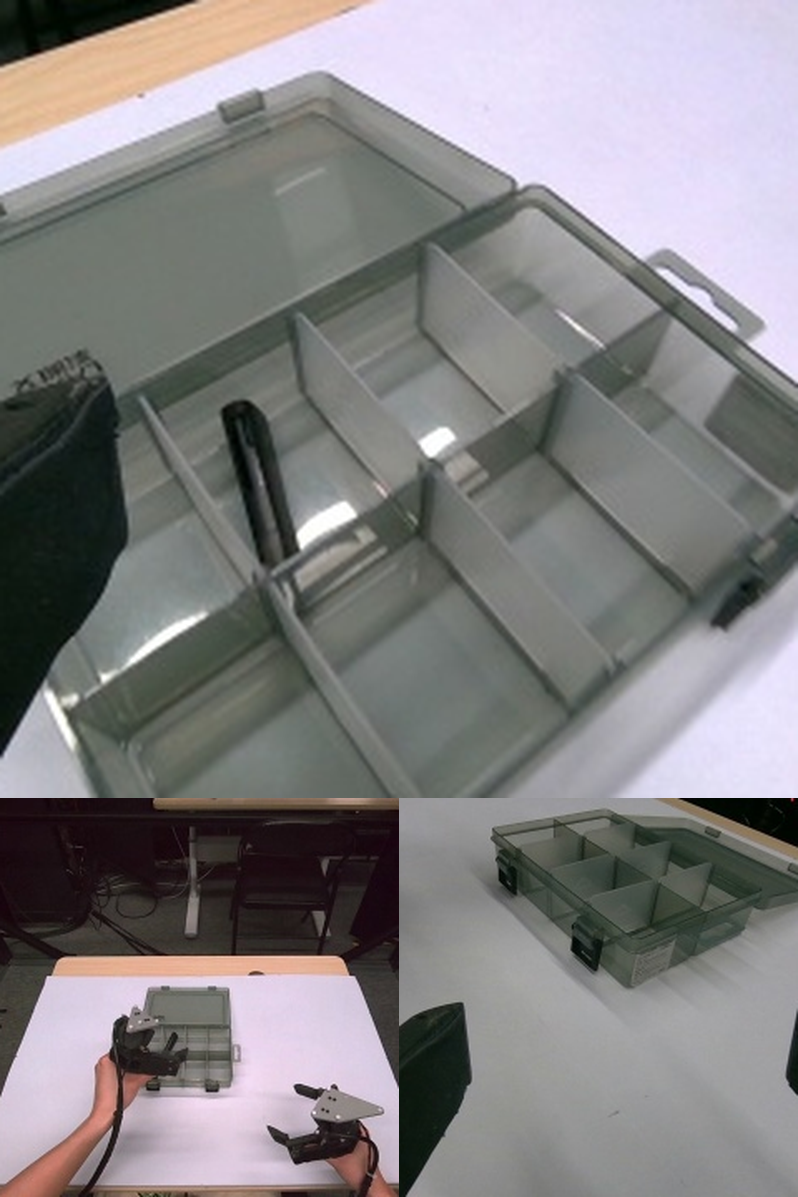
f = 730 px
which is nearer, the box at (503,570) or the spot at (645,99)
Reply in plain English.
The closer one is the box at (503,570).
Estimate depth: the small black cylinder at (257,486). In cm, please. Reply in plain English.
The camera is 21.7 centimetres from the small black cylinder at (257,486).
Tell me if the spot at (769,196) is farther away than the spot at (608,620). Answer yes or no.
Yes.
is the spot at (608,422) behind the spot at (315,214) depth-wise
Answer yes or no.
No.
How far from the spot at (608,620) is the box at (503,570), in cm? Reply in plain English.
Best guess: 4.4 centimetres.
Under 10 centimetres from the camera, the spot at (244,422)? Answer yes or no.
No.
